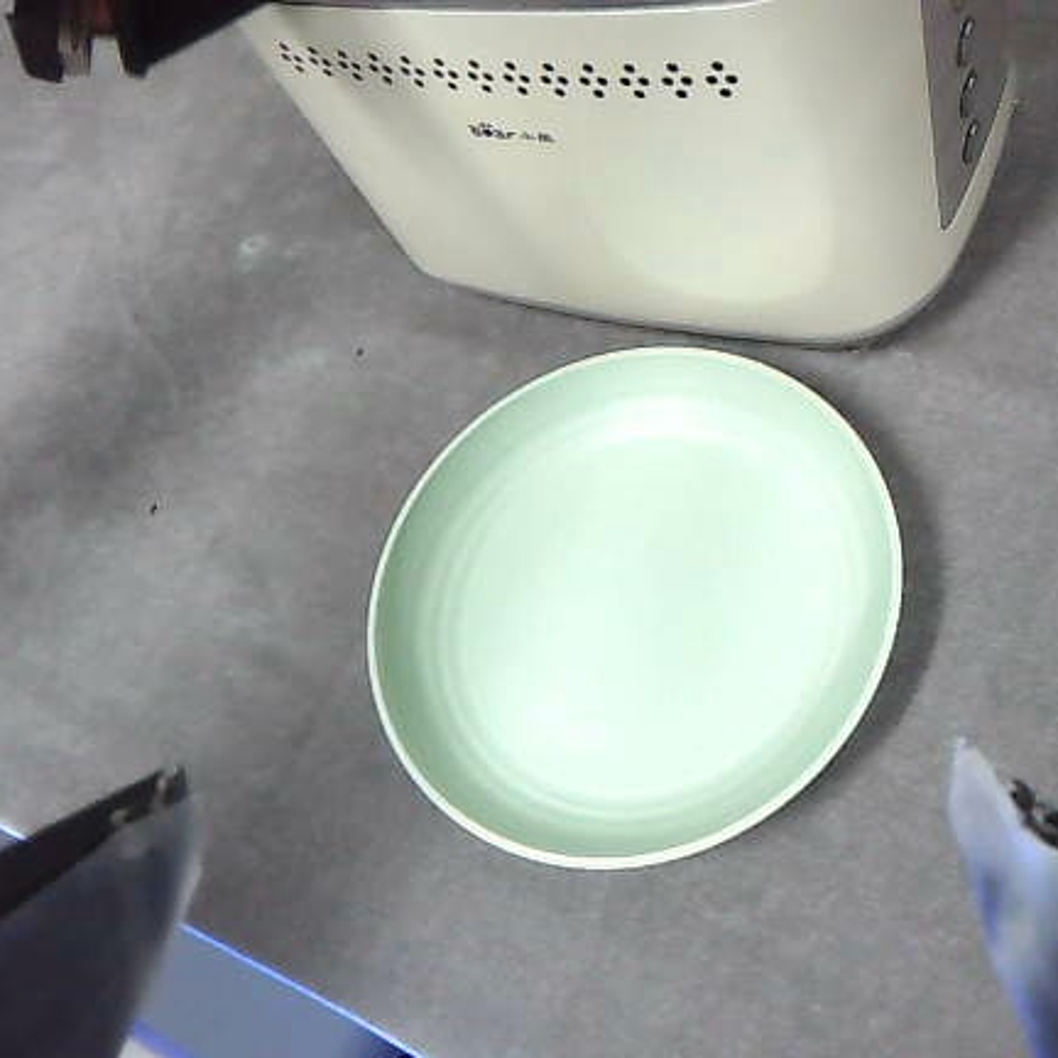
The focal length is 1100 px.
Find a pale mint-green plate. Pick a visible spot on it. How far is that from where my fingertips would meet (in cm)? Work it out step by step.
Where the fingertips would meet: at (584, 797), depth ~ 13.4 cm
Pale mint-green plate: at (640, 581), depth ~ 41.1 cm
Forward = object depth - fingertip depth = 41.1 - 13.4 = 27.7 cm
Right of the fingertips ~ 2.1 cm
Down from the fingertips ~ -2.7 cm
Distance = sqrt(forward**2 + right**2 + down**2) = sqrt(27.7**2 + 2.1**2 + (-2.7)**2) = 27.9 cm
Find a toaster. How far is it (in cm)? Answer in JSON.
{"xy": [757, 170], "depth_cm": 33.2}
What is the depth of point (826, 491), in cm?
39.4
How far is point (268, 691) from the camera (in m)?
0.454
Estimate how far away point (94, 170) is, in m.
0.626
